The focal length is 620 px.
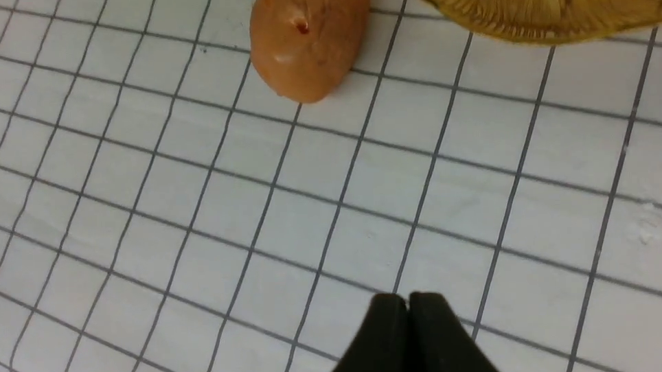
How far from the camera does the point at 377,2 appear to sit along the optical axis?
38.5 cm

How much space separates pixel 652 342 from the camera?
28.0 centimetres

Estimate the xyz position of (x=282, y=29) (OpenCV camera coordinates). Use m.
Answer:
(-0.026, -0.084, 0.338)

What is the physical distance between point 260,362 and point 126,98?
8.39 inches

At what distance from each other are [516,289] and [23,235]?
345 millimetres

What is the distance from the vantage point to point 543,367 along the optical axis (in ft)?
0.975

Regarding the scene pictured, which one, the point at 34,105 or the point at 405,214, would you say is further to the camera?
the point at 34,105

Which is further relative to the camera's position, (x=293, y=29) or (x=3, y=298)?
(x=3, y=298)

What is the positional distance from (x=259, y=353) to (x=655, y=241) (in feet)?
0.725

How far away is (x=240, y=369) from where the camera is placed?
0.367 metres

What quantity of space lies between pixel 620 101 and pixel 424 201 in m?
0.115

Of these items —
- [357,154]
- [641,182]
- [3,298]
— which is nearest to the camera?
[641,182]

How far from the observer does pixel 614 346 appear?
28.6 centimetres

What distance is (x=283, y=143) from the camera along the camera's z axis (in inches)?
15.34

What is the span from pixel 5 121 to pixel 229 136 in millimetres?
203

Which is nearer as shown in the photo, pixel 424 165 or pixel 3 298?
pixel 424 165

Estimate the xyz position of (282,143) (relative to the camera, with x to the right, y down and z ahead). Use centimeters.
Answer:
(-3.0, -2.7, 39.0)

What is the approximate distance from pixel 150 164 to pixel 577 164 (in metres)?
0.275

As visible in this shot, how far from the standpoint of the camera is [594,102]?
314 mm

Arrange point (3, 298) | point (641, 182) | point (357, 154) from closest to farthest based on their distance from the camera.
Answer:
point (641, 182) < point (357, 154) < point (3, 298)

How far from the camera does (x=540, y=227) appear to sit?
31.3 cm

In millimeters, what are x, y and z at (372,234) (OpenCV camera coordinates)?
(23, 27, 351)

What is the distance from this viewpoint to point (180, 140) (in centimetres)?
42.4
